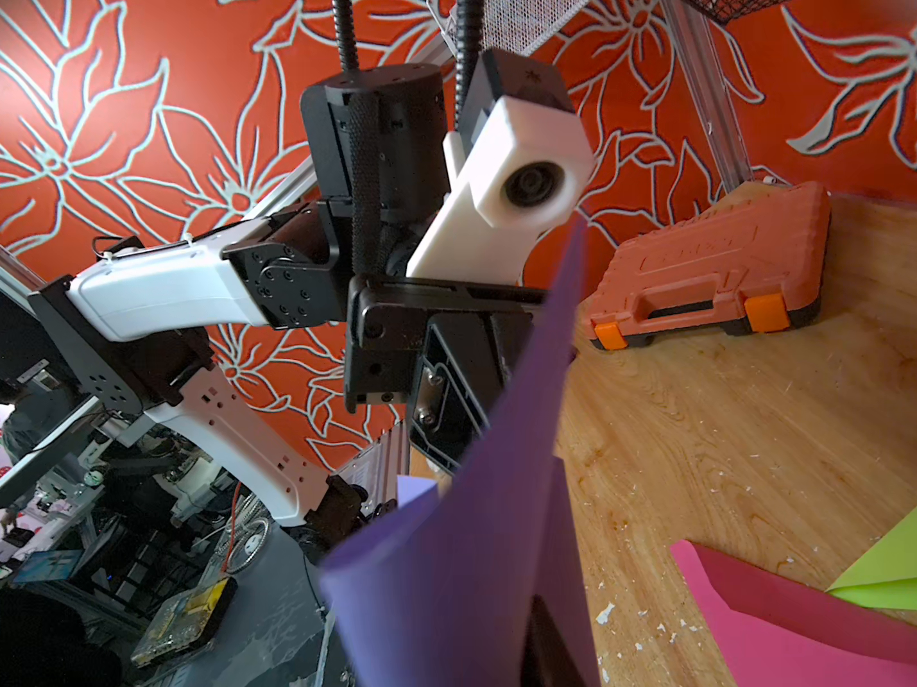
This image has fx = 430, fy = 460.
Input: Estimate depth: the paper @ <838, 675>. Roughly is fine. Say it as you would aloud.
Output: ten inches
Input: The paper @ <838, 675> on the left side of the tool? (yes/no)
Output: no
